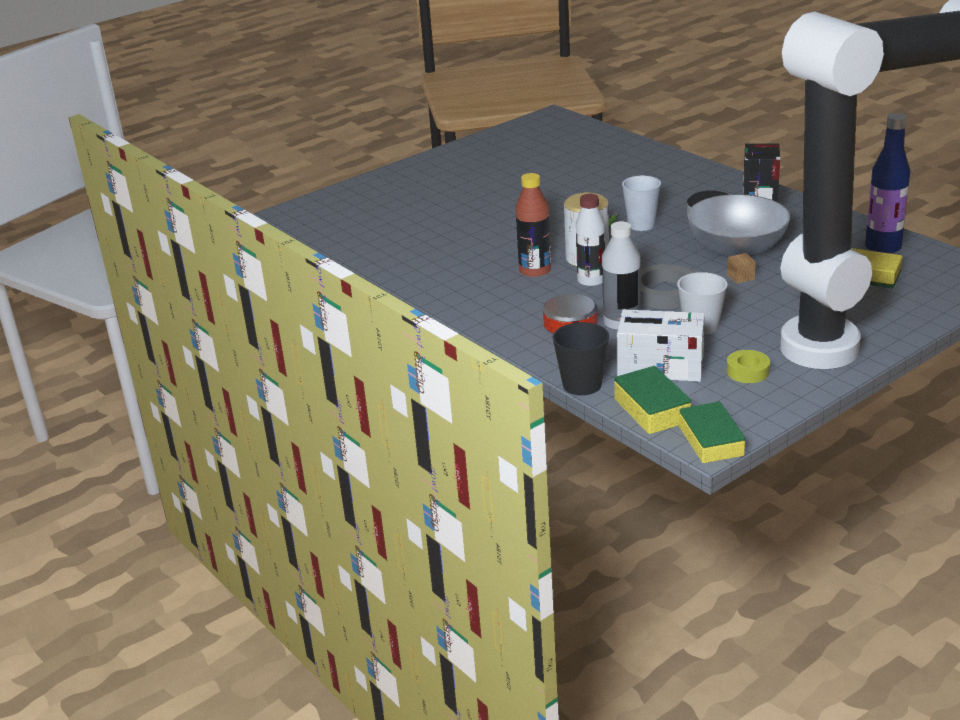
What's the distance between the bottle @ <533, 228> and the cup @ <703, 297>? Roughly is fine. -> 0.3 meters.
What's the distance between the bowl @ <738, 223> and the cube @ <741, 268>? Roughly is fine. -> 0.2 meters.
What's the distance between the surface at <665, 323> and the surface at <814, 688>? Roughly is fine. -> 0.7 meters.
What's the distance between the surface at <410, 252> and the surface at <101, 673>? Roughly is fine. -> 0.9 meters.
What's the distance between the surface at <901, 229> and the surface at <147, 556>? Roughly is fine. -> 1.6 meters.
What's the depth of the surface at <410, 252> in this frame? Roughly is fine. -> 2.3 meters.
What is the depth value of the cup @ <703, 297>? Roughly is fine. -> 1.9 meters.
